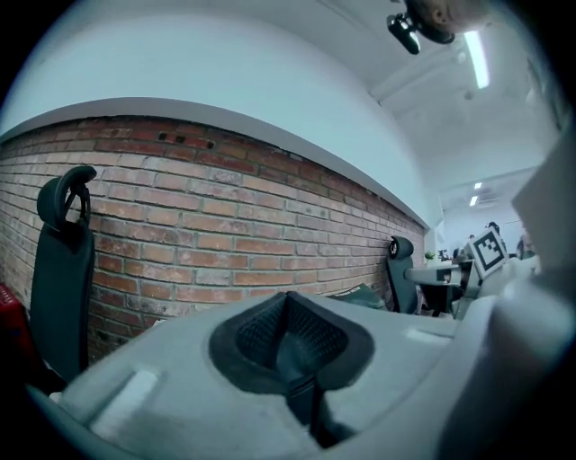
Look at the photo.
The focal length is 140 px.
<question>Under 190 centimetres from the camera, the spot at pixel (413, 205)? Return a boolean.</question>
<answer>true</answer>
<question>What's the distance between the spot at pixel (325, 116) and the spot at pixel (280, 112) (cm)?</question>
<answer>about 23.3 centimetres</answer>
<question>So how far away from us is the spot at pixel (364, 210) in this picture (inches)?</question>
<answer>about 32.1 inches</answer>
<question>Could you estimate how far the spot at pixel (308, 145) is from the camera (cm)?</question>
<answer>about 47.7 centimetres</answer>
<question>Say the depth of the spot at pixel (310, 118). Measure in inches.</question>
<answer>about 17.8 inches</answer>
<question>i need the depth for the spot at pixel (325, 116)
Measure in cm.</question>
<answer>about 49.0 centimetres</answer>
